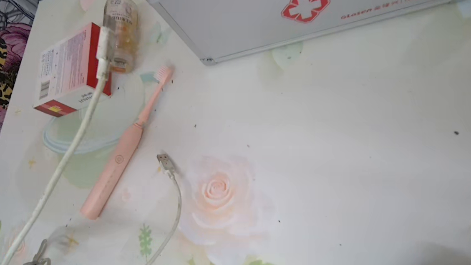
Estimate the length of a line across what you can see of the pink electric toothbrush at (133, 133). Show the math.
Physical span: about 22.3 cm
Endpoints: (87, 217), (170, 67)
Apparent span = sqrt((170 - 87)^2 + (217 - 67)^2) = 171 px
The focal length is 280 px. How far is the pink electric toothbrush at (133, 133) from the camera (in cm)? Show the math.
Depth = focal length * physical span / apparent span = 280 * 22.3 / 171 = 36.5 cm
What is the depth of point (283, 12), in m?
0.262
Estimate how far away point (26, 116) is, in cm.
56.6
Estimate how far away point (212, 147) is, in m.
0.332
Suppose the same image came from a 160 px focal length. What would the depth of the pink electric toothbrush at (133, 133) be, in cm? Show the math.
Depth = focal length * physical span / apparent span = 160 * 22.3 / 171 = 20.9 cm
